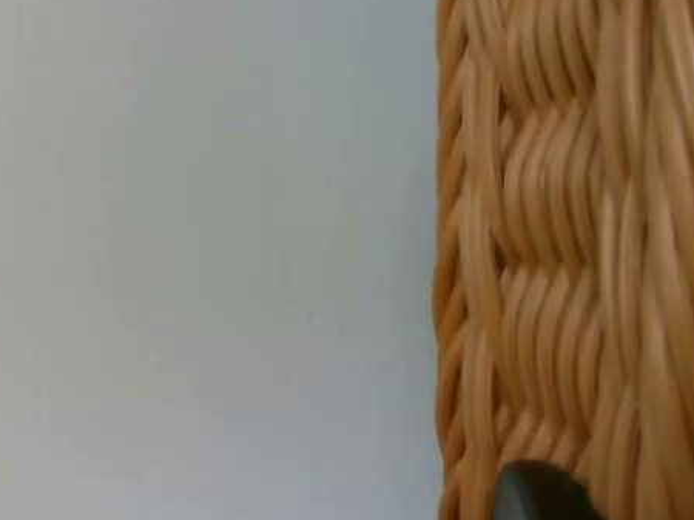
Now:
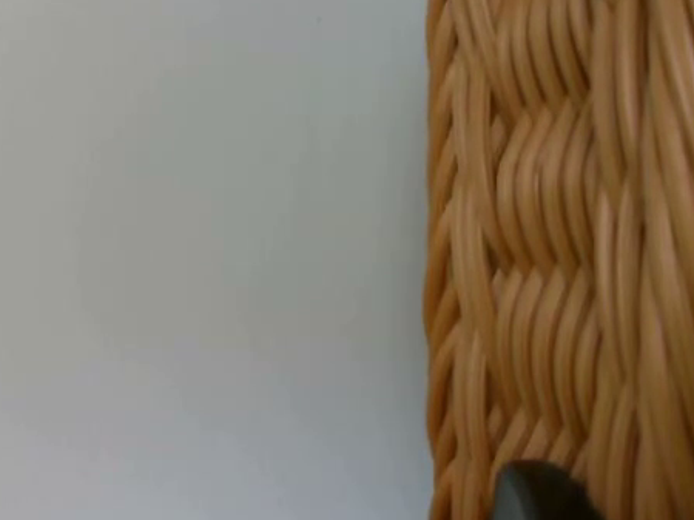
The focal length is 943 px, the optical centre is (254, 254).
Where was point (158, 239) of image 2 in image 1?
[44, 403]
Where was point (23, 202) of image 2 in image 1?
out of view
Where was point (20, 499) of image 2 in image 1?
out of view
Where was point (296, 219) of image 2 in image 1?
[170, 372]
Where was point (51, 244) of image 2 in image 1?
out of view
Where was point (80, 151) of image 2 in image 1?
out of view
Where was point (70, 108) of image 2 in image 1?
out of view
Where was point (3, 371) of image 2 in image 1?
out of view
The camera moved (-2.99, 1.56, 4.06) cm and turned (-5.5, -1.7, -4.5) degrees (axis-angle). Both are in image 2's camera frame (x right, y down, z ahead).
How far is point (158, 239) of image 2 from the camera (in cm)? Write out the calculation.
Match in image 1: (44, 403)
Lens distortion: small
Without the rotation = (44, 403) rotated by (5.5, 1.7, 4.5) degrees = (68, 295)
Parallax in x = 68 − 158 = -90 px
Pixels from centre = 68 − 254 = -186 px
Depth = (focal length × move right − pixels from centre × move ahead) / parallax = (943 × (-2.99) − (-186) × 4.06) / (-90) = (-2819.57 − (-755.16)) / (-90) = -2064.41 / (-90) = 22.9 cm
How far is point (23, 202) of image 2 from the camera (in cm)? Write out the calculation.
Match in image 1: out of view, so can't triangulate
Depth ≈ 21.9 cm
